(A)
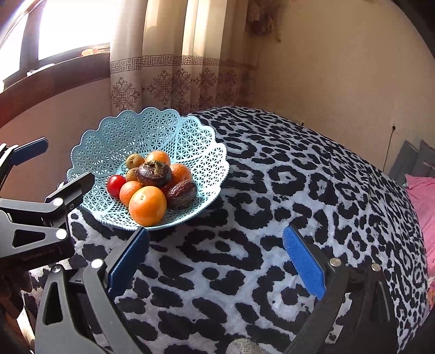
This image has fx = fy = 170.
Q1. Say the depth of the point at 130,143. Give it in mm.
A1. 254

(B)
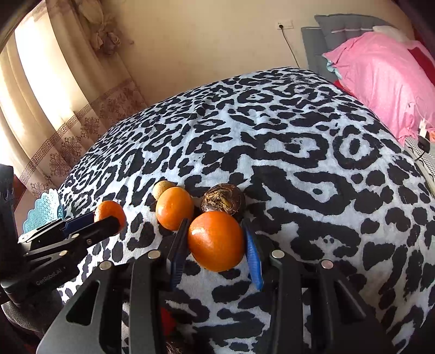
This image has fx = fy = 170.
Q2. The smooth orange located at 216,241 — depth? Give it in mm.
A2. 94

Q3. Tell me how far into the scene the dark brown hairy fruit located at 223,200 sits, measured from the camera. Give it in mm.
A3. 139

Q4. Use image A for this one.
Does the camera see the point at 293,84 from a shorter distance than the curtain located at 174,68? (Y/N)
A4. N.

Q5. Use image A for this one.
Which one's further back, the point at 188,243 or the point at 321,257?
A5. point at 188,243

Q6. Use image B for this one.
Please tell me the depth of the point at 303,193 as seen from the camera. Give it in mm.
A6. 141

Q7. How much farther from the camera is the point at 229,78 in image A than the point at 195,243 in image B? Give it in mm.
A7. 1044

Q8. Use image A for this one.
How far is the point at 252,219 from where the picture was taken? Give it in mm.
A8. 206

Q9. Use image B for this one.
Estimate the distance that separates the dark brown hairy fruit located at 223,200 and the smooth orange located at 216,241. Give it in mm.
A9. 50

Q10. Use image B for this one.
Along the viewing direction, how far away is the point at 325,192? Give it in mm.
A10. 133

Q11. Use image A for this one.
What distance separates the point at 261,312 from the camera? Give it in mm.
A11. 121

